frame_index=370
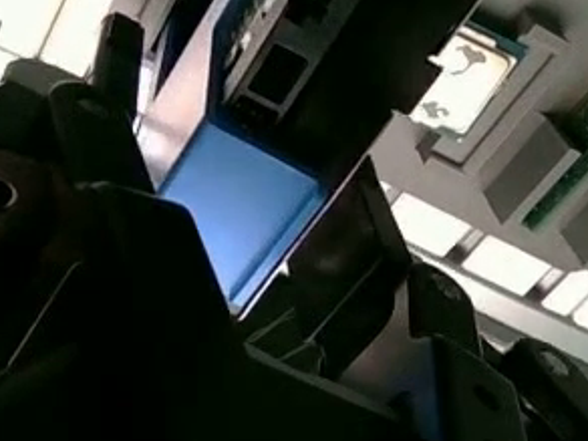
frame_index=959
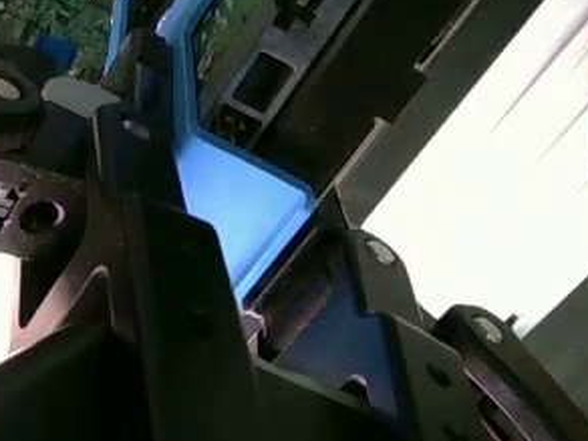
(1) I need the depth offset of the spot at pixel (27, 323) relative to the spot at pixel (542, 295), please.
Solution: -48.9 cm
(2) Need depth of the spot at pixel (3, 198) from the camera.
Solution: 10.3 cm
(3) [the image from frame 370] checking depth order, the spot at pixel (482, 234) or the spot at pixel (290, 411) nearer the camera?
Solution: the spot at pixel (290, 411)
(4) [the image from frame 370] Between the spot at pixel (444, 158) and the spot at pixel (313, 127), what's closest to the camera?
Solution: the spot at pixel (313, 127)
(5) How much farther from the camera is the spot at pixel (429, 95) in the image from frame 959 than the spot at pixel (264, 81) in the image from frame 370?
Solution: 18.5 cm
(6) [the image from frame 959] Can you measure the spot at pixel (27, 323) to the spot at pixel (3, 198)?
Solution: 1.7 cm
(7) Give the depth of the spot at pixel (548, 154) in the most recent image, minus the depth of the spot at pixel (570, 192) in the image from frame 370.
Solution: 25.4 cm
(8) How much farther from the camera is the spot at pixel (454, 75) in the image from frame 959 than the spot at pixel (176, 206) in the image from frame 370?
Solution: 19.7 cm
